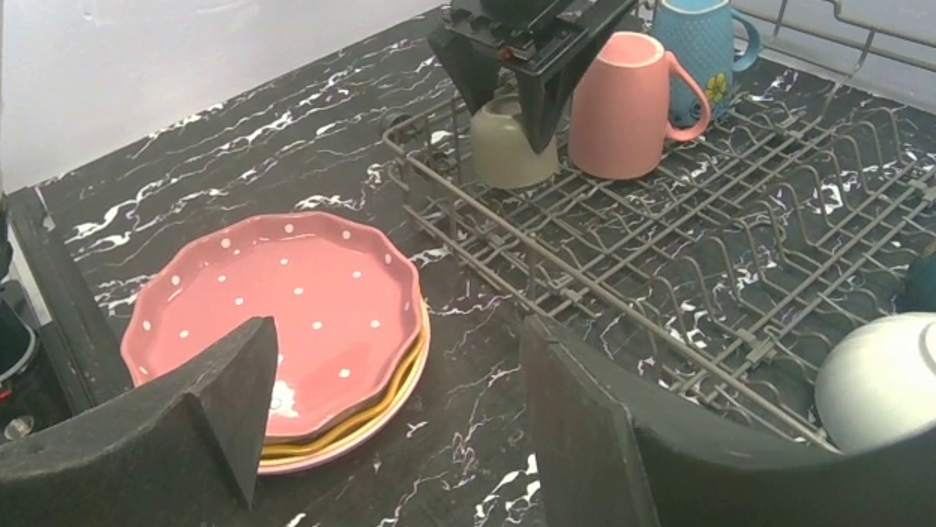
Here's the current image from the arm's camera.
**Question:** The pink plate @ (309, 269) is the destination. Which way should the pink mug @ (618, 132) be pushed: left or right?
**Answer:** Left.

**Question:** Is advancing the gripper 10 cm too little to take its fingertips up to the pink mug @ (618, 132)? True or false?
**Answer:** True.

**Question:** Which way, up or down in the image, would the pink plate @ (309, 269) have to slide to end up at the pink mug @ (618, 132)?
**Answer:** Up.

